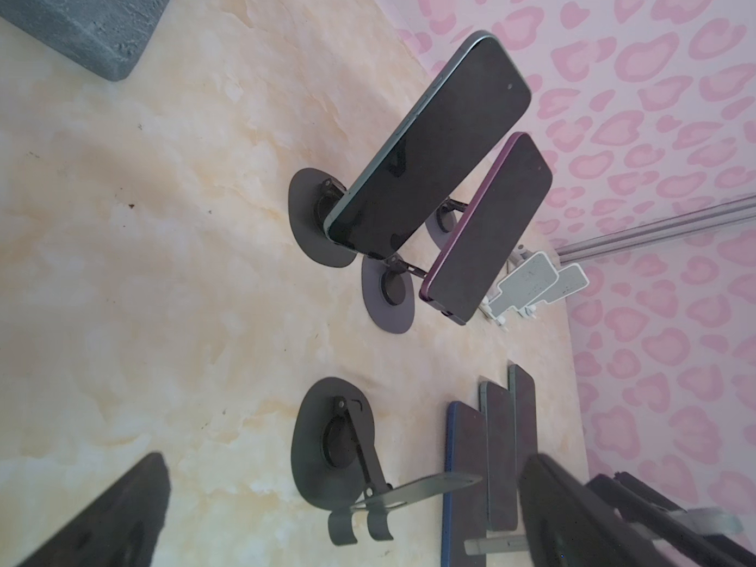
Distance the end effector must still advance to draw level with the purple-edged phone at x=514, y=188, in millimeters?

232 millimeters

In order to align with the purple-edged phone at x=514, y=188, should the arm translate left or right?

right

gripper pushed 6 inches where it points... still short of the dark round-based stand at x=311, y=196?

yes

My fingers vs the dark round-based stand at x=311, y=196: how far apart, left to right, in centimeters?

2.3 centimeters to the left

